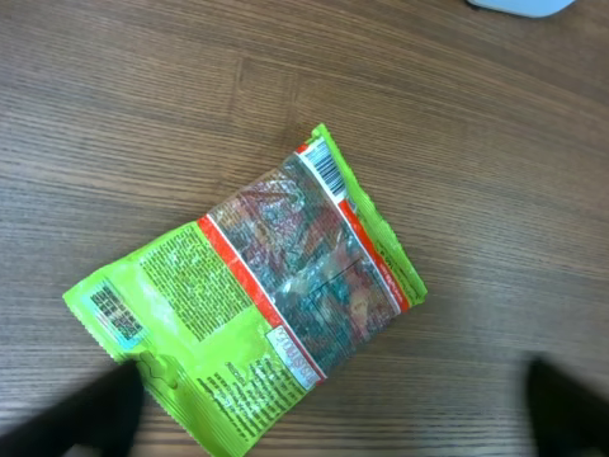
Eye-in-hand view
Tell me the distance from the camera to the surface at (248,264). 0.249 m
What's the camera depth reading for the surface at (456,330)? 0.309 m
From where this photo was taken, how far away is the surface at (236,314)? 0.251 m
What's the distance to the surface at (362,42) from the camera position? 0.281 m
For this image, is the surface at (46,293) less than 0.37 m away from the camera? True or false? True
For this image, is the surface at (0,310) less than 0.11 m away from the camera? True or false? False
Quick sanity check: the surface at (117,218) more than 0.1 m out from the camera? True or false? True
